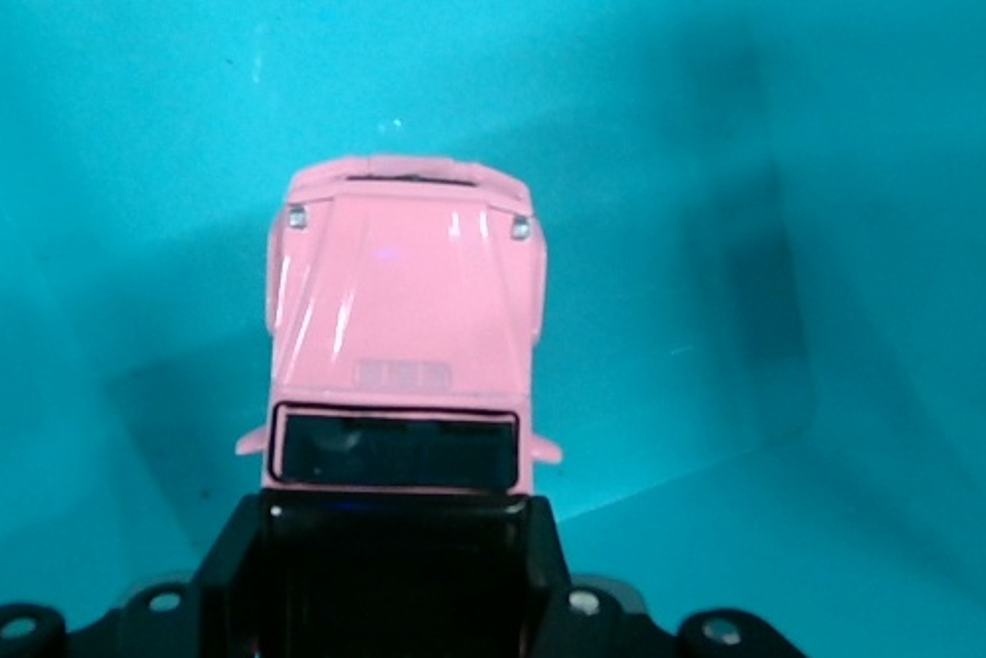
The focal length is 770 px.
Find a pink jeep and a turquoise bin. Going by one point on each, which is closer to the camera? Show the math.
Pink jeep: at (408, 261), depth: about 12.7 cm
Turquoise bin: at (753, 20), depth: about 21.3 cm
Compare the depths: 12.7 < 21.3
Answer: pink jeep
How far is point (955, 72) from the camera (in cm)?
15.5
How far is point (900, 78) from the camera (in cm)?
17.0
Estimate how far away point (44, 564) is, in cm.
18.6
